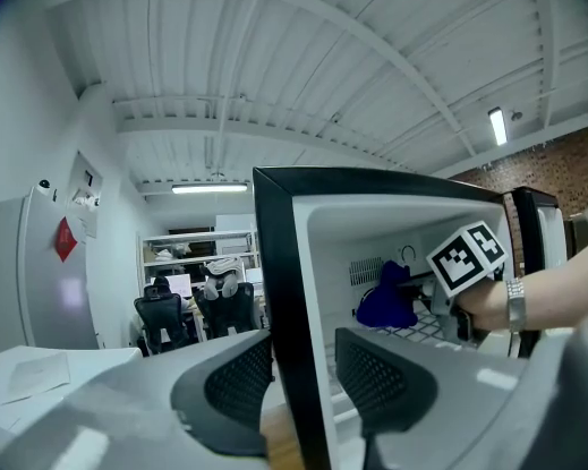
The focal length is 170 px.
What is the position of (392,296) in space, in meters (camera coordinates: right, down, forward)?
(0.179, 0.111, 0.272)

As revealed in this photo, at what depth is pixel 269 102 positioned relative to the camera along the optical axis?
5.469 ft

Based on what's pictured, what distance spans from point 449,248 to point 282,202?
218 millimetres

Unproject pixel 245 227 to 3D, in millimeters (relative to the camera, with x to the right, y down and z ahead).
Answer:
(-1074, -178, 3710)

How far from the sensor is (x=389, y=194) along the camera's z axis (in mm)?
118

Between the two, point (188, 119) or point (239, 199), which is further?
point (239, 199)

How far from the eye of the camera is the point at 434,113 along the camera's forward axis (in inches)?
67.55

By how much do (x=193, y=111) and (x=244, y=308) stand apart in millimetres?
2198

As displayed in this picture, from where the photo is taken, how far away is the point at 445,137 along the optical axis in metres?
2.143

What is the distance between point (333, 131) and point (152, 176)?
3161 mm

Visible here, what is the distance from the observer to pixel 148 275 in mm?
2413

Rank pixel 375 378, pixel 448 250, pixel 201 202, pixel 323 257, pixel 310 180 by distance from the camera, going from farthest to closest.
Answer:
1. pixel 201 202
2. pixel 323 257
3. pixel 448 250
4. pixel 310 180
5. pixel 375 378

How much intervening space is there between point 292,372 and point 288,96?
2.231m

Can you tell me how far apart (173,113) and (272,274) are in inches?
95.99

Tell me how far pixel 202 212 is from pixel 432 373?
3.987m

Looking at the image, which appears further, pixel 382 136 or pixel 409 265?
pixel 382 136

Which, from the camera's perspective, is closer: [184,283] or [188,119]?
[188,119]

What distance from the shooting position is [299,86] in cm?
149.3

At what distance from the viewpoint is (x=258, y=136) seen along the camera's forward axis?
6.538 ft

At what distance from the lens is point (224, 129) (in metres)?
1.807

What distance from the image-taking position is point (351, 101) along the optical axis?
1704 millimetres

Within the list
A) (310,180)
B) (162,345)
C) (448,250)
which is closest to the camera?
(310,180)

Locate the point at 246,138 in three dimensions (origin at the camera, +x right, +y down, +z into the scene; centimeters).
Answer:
(-67.2, -135.4, 220.3)
